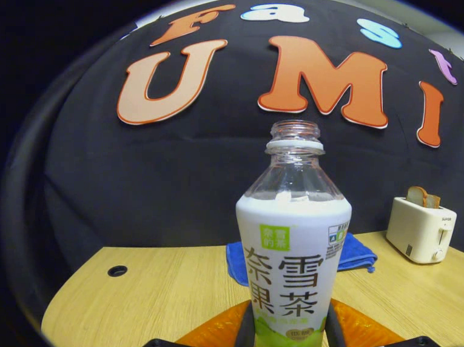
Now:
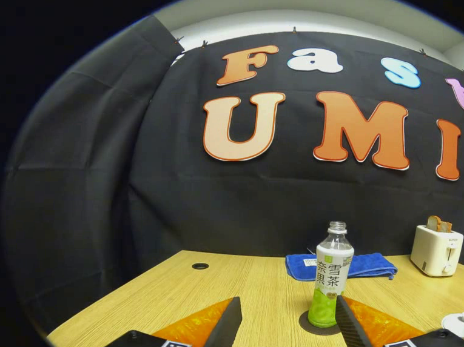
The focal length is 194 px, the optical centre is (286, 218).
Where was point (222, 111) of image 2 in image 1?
[145, 68]
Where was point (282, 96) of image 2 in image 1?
[224, 42]
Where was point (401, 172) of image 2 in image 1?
[378, 131]
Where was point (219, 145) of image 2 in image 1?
[134, 106]
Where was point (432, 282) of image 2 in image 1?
[418, 271]
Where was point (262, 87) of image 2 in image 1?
[201, 39]
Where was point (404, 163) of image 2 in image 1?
[382, 120]
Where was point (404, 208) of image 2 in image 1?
[378, 174]
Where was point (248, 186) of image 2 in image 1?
[168, 153]
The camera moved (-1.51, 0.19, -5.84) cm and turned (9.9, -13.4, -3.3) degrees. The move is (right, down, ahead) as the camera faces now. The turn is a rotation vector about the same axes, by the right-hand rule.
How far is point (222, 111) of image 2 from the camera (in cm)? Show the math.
Same point in image 1: (145, 68)
Lens distortion: too large to triangulate
Depth by eye ≈ 19.4 cm
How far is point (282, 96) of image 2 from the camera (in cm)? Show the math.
Same point in image 1: (224, 42)
Lens distortion: too large to triangulate
Depth by eye ≈ 19.3 cm
